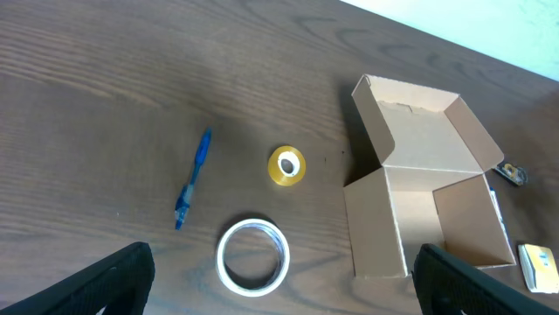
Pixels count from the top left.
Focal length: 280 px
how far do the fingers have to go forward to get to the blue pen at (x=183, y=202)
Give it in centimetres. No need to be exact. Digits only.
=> 22
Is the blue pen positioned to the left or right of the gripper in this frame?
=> left
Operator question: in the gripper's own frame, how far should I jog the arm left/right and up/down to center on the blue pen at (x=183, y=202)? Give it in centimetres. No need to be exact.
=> 12 to the left; 13 down
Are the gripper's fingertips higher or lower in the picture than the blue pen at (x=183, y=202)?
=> lower
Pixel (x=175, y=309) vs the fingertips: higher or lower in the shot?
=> lower
